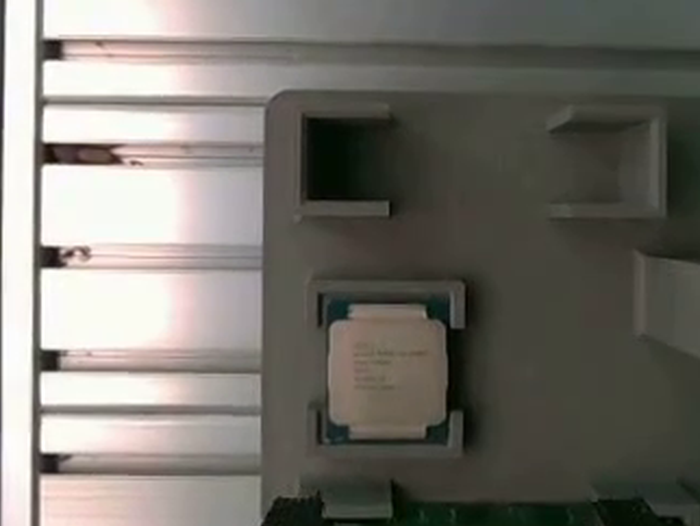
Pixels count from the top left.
Question: what is distance of the surface at (338, 188) to the camera
Answer: about 0.324 m

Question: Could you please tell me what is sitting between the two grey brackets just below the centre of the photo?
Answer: A computer processor

Question: Determine whether the surface at (35, 222) is located at a distance greater than 0.7 m from the camera.
Answer: no

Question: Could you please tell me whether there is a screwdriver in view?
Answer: No, there is no screwdriver in view.

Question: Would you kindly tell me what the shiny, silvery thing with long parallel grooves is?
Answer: It is a slotted metal surface.

Question: How far does the cpu at (388, 366) lie from the point of view of this shot?
Answer: about 0.314 m

